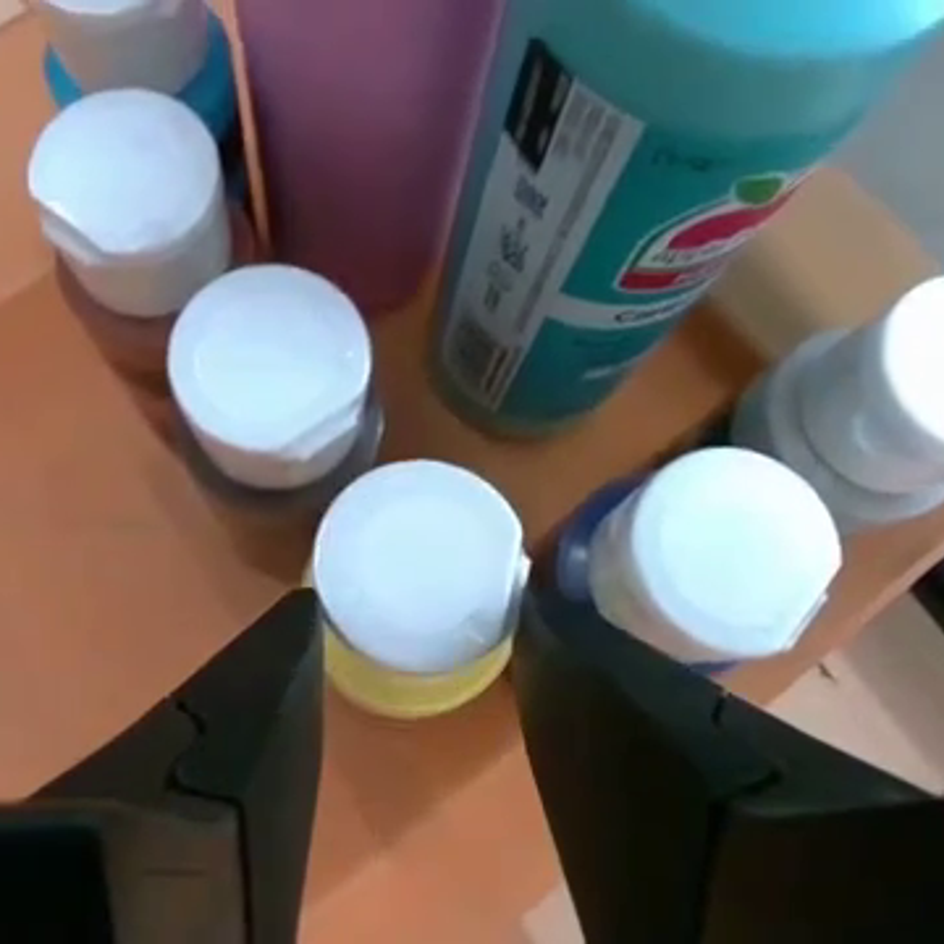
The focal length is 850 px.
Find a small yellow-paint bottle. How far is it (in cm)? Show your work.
Position in the image: (418, 567)
Opposite edges: (311, 569), (517, 610)
Apparent size = sqrt((517 - 311)^2 + (610 - 569)^2) = 210 px
Physical size ≈ 2.5 cm
Depth = focal length * physical size / apparent size = 850 * 2.5 / 210 = 10.1 cm
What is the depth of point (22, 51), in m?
0.166
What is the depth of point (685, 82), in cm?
9.0
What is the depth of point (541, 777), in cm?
9.3
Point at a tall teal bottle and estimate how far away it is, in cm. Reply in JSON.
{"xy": [646, 182], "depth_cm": 10.6}
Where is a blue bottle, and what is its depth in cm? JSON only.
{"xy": [714, 549], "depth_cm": 10.5}
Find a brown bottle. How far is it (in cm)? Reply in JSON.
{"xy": [268, 368], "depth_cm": 11.0}
